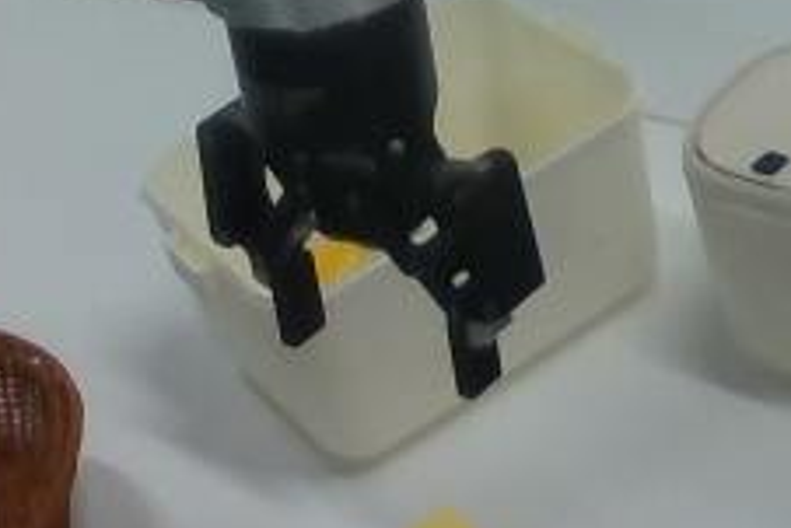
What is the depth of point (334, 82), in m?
0.767
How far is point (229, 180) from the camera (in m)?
0.855
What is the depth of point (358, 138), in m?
0.778
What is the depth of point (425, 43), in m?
0.793
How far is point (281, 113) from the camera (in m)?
0.778
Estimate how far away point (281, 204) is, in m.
0.833
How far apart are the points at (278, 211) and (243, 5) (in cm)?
11.4
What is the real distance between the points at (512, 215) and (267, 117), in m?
0.098
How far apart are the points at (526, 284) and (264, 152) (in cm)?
11.8
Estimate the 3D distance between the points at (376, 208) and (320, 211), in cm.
3.7
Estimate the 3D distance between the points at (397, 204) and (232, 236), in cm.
9.9
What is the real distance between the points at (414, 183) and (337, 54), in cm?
6.2
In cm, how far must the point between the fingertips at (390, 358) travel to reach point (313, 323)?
4.4
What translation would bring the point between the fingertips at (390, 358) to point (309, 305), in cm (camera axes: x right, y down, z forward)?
-3.5, -1.9, 2.2
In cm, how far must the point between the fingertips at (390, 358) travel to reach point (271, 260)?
6.3
